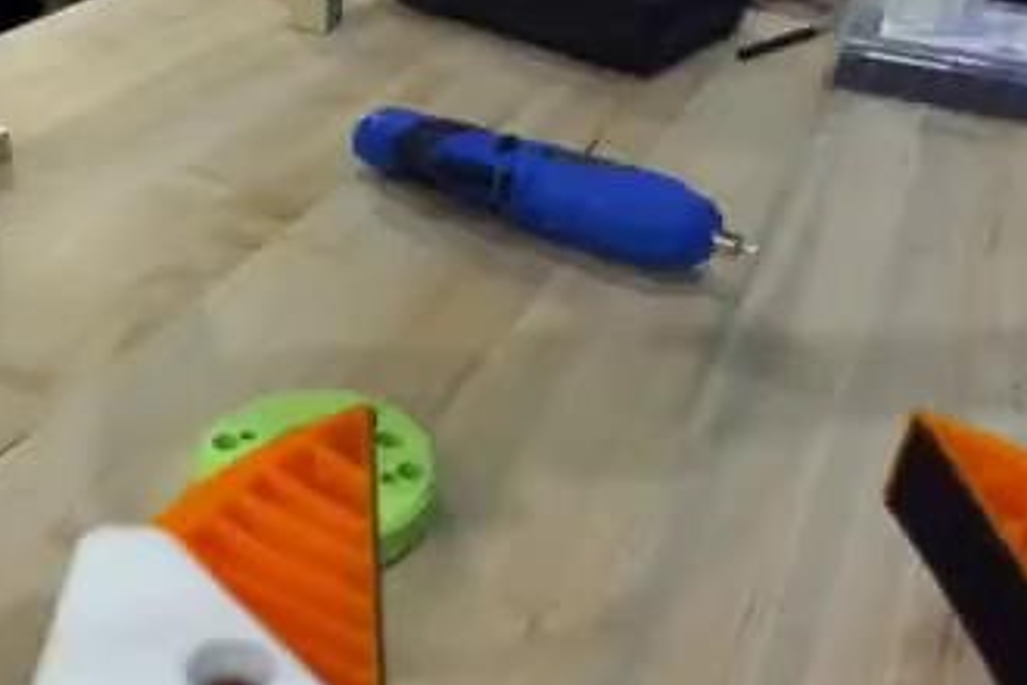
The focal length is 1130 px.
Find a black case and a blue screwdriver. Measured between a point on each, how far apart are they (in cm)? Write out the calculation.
Black case: at (623, 7), depth ≈ 76.7 cm
Blue screwdriver: at (605, 207), depth ≈ 55.8 cm
Offset across the image ≈ 17.7 cm
Depth offset = 76.7 - 55.8 = 20.9 cm
Total distance = √(offset across the image² + depth offset²) = √(17.7² + 20.9²) = 27.4 cm
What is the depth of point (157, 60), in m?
0.776
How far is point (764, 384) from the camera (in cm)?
50.2
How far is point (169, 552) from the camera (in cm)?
15.0
